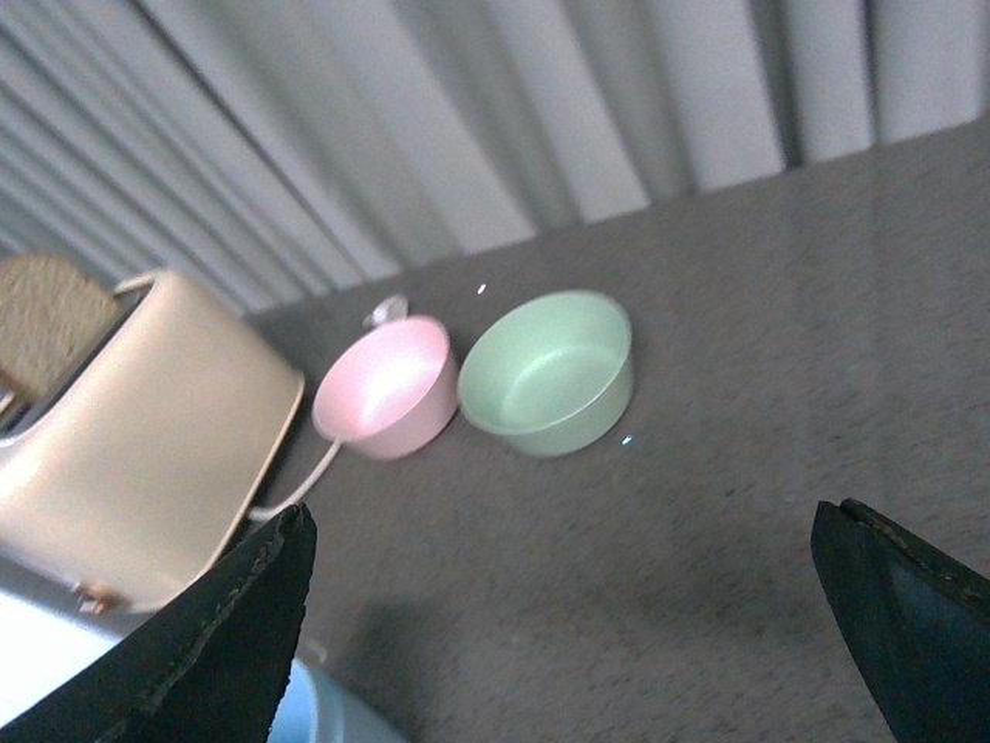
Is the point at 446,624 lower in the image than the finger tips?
Yes.
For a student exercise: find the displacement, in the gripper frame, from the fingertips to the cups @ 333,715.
Left 7.3 centimeters, down 16.7 centimeters, forward 6.7 centimeters.
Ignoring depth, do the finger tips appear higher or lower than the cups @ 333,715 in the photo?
Higher.
